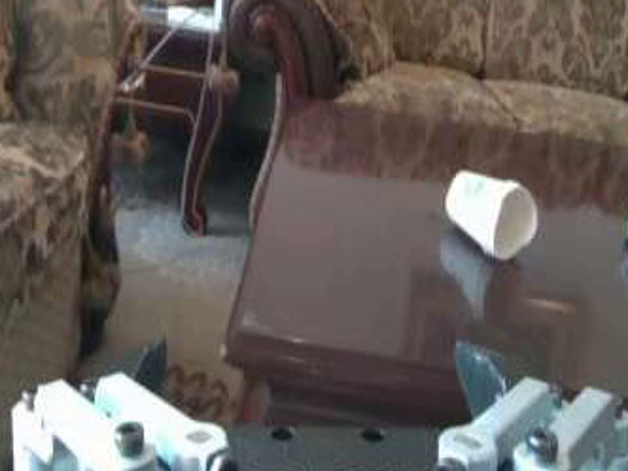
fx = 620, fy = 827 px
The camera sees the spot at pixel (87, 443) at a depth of 13.8cm.
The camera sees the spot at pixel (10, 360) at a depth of 104.6cm.
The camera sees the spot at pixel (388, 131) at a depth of 123.5cm.
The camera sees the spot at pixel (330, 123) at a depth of 123.2cm.
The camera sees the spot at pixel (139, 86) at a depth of 188.4cm.
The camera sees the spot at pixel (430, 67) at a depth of 220.6cm.
